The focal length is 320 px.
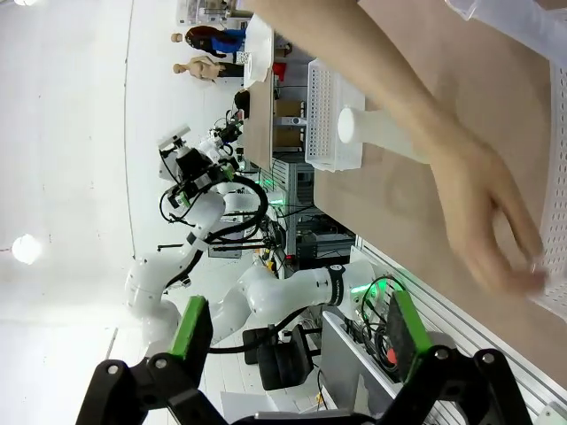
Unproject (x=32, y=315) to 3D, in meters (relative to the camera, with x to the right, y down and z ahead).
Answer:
(-3.201, 1.242, 3.017)

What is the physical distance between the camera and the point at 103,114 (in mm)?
3418

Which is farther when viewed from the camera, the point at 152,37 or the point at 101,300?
the point at 101,300

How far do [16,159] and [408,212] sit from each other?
15.502 feet

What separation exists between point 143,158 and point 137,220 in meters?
0.82

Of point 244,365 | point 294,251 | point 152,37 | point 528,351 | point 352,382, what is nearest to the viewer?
point 528,351

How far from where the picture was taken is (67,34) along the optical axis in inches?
116.87

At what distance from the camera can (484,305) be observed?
1.301ft

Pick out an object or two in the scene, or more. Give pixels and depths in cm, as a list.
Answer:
- flask (381, 133): 48.2 cm

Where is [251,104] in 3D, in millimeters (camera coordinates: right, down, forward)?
(-252, -804, 2206)

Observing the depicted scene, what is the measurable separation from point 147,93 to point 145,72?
0.28 metres

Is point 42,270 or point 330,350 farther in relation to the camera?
point 42,270

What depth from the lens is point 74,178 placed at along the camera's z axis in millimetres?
3516

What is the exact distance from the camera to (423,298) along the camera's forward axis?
29.06 inches

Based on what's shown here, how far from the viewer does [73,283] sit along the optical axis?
378.1cm

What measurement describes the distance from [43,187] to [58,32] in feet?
6.83

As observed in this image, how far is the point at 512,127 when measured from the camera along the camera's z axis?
33.4 centimetres

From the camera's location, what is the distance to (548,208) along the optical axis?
0.23m
